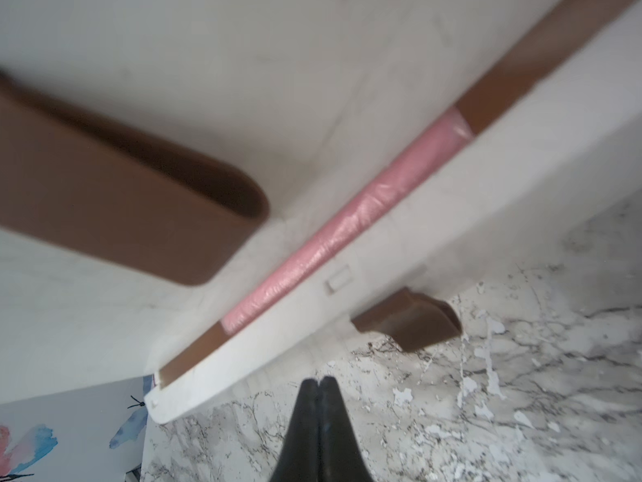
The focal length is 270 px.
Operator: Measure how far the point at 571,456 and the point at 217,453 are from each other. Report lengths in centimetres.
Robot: Roughly 35 centimeters in a straight line.
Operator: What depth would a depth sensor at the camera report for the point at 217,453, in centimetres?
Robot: Depth: 34 centimeters.
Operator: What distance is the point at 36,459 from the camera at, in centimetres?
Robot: 41 centimeters.
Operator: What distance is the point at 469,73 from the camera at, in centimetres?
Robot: Estimated at 5 centimeters.
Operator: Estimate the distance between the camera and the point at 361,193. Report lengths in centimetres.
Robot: Estimated at 7 centimeters.
